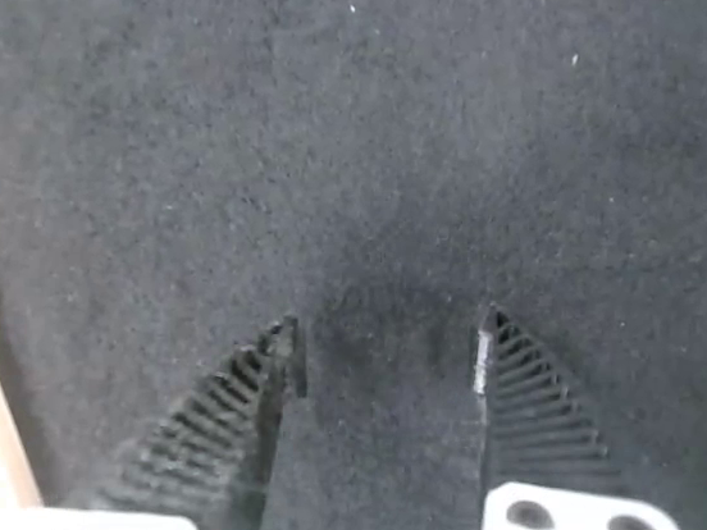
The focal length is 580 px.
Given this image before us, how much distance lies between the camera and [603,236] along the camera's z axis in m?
0.129

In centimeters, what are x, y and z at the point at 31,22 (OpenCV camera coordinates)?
(-6.9, -5.2, 12.3)

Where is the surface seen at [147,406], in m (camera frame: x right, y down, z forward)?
(-0.047, 0.033, 0.135)

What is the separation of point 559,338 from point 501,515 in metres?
0.063

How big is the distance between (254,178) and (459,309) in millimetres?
54

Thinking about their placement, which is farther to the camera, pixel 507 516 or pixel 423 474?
pixel 423 474

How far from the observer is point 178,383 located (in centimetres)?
13.4

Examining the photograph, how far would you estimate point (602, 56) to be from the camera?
12.4 cm

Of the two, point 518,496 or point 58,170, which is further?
point 58,170

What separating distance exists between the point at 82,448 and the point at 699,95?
15.9 centimetres

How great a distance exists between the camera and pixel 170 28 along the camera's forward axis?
0.123 metres

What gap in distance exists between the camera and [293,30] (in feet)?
0.405

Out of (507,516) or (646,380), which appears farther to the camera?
(646,380)

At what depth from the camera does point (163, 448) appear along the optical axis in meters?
0.086

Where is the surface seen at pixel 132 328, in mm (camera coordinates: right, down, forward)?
(-50, 14, 132)

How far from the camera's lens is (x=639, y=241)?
0.129m

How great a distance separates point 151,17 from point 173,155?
29mm

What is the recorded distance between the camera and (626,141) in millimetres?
126

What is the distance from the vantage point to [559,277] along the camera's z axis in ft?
0.428

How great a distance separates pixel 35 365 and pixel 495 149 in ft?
0.376
